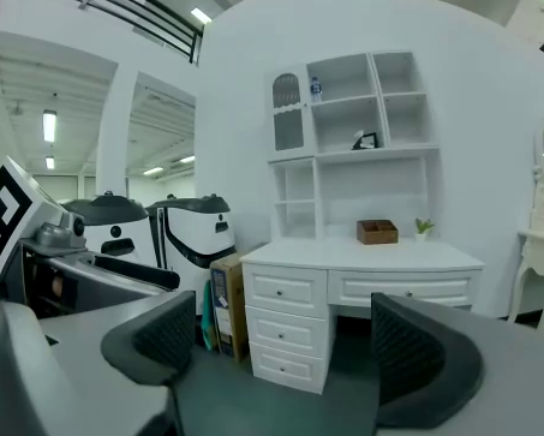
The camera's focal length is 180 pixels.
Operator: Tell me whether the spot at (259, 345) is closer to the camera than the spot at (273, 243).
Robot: yes
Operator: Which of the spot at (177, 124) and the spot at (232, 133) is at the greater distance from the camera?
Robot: the spot at (177, 124)
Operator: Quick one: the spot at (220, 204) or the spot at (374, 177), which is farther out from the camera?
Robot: the spot at (220, 204)
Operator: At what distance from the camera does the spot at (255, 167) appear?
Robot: ~5.0 ft
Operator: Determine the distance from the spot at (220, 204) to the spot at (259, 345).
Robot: ~3.3 ft
